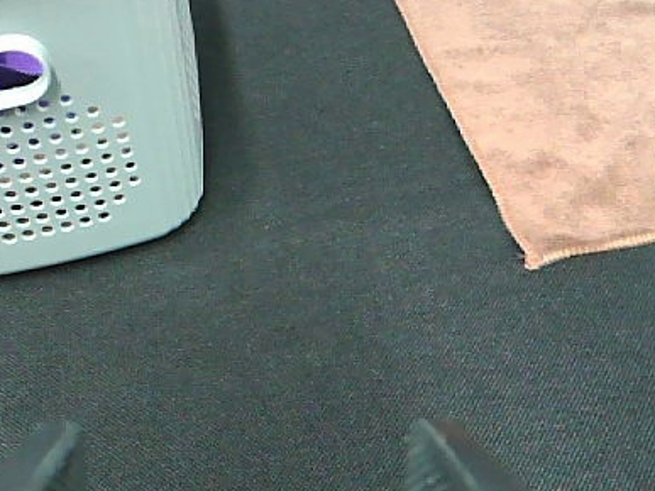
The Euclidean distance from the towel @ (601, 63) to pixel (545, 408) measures 10 inches.
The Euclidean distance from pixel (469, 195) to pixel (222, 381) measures 7 inches.
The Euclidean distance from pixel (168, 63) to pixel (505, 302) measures 8 inches.
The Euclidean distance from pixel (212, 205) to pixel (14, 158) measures 5 inches.
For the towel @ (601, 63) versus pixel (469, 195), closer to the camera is pixel (469, 195).
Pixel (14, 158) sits 15 inches from the camera.
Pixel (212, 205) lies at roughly 19 inches from the camera.
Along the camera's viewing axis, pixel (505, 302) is 17 inches out.
